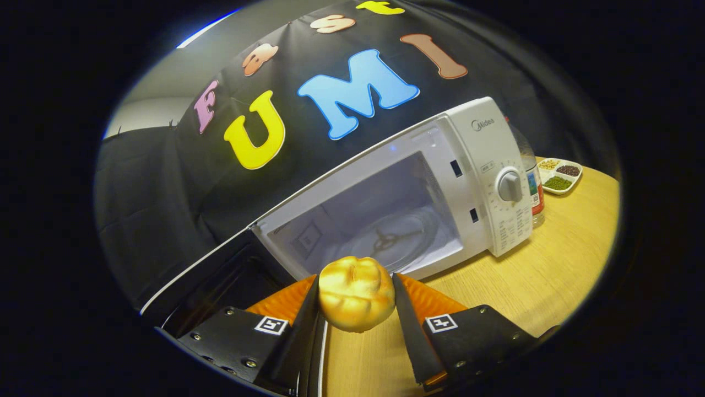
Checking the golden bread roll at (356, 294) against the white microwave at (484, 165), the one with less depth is the golden bread roll.
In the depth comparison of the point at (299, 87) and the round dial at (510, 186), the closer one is the round dial at (510, 186).
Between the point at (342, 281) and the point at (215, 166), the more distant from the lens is the point at (215, 166).
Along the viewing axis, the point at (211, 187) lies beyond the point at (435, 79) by 250 mm.
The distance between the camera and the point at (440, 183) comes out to 207 mm.
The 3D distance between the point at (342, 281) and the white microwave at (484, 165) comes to 207 mm.
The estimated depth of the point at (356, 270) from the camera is 127 mm.
